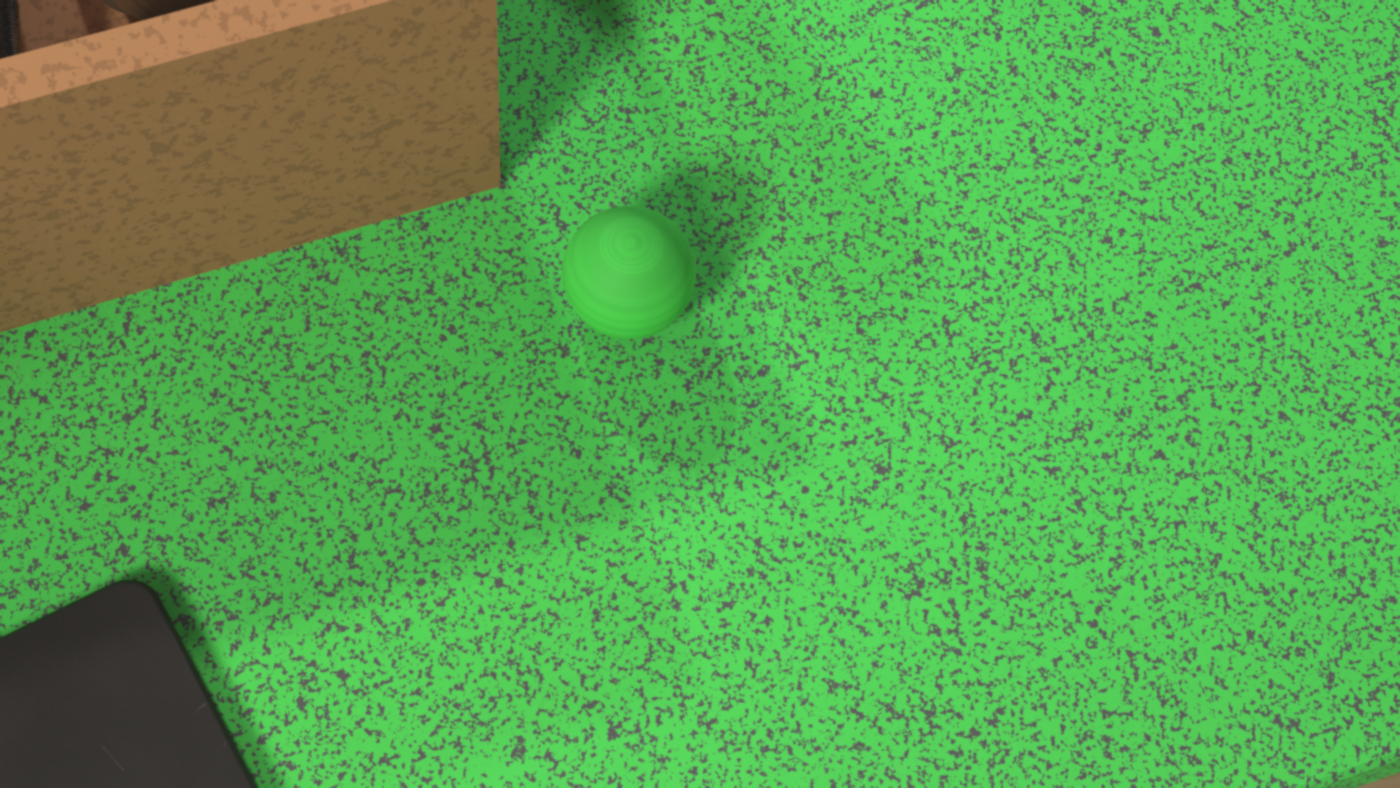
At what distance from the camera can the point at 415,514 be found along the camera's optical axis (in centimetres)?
72.3

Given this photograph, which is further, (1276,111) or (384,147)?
(1276,111)

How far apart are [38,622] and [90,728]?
35 mm

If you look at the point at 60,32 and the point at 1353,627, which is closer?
the point at 1353,627

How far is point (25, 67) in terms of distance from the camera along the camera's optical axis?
63.8cm

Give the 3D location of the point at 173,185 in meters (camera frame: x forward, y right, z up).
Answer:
(0.697, -0.148, 0.059)

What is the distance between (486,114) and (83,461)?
0.15 m

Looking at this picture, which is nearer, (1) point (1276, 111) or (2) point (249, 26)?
(2) point (249, 26)

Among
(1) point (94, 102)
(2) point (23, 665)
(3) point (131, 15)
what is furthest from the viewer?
(3) point (131, 15)

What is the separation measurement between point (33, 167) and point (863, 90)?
0.27 meters

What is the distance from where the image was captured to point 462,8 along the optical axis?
2.194 feet

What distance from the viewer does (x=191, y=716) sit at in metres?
0.69

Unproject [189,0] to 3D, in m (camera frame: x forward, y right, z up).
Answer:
(0.769, -0.159, 0.122)

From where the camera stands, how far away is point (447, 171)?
747 millimetres

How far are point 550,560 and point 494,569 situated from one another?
1.6 centimetres

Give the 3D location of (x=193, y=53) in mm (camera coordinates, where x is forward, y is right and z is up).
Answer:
(642, -132, 88)

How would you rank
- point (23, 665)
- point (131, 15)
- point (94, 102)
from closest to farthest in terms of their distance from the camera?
point (94, 102), point (23, 665), point (131, 15)

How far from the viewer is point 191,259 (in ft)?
2.43

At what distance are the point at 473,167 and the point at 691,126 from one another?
0.244ft

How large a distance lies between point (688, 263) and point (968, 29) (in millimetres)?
141

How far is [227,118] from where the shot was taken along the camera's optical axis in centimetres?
67.6

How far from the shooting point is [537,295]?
754mm

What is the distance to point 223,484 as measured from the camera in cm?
72.3
